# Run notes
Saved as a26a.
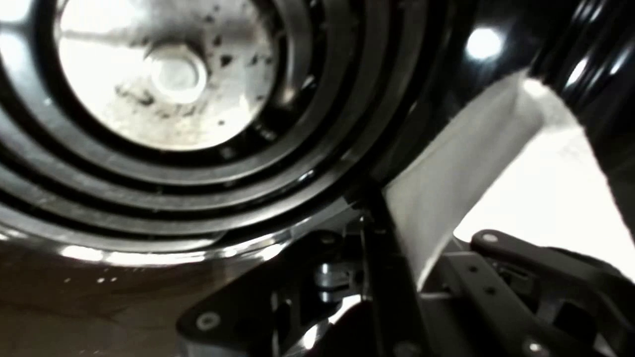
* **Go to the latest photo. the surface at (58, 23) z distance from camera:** 8.6cm.
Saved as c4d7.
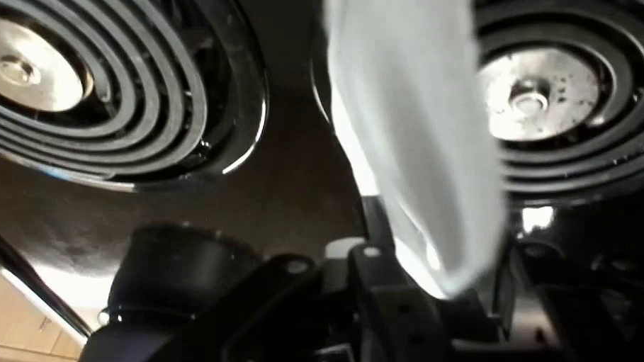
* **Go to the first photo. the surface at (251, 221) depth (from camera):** 14.4cm.
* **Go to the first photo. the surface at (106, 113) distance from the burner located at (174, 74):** 2.2cm.
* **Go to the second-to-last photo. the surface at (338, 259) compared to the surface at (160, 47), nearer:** The surface at (160, 47).
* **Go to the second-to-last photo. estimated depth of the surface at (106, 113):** 10.2cm.
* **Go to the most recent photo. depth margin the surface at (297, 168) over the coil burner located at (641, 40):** 11.3cm.
